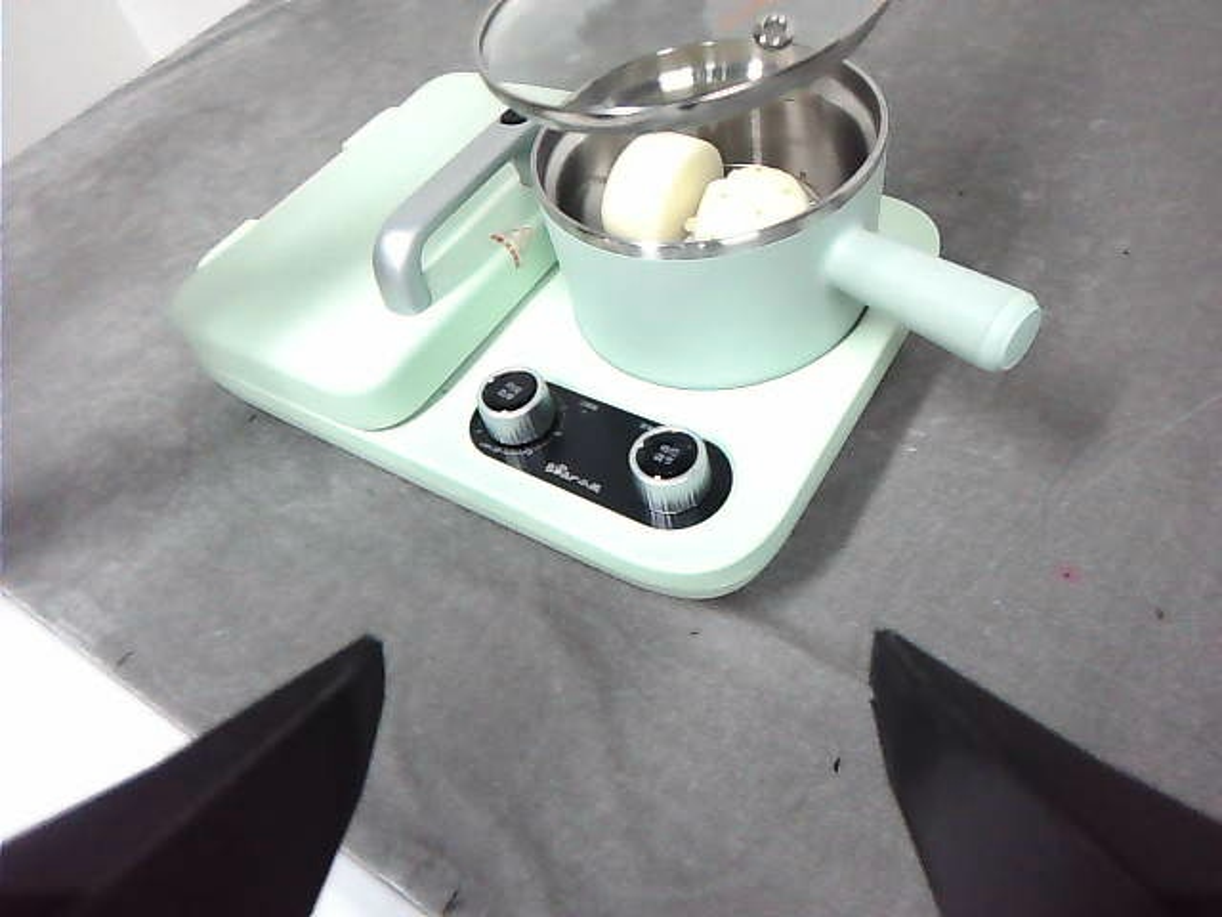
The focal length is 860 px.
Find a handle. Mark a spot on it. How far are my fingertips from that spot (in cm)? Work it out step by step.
Where the fingertips would meet: at (633, 662), depth ≈ 12.3 cm
Handle: at (978, 316), depth ≈ 31.2 cm
Forward = object depth − fingertip depth = 31.2 − 12.3 = 18.9 cm
Right of the fingertips ≈ 12.6 cm
Down from the fingertips ≈ -8.0 cm
Total distance = √(forward² + right² + down²) = √(18.9² + 12.6² + (-8.0)²) = 24.1 cm
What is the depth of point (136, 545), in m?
0.478
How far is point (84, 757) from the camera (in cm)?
40.2
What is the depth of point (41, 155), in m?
0.792
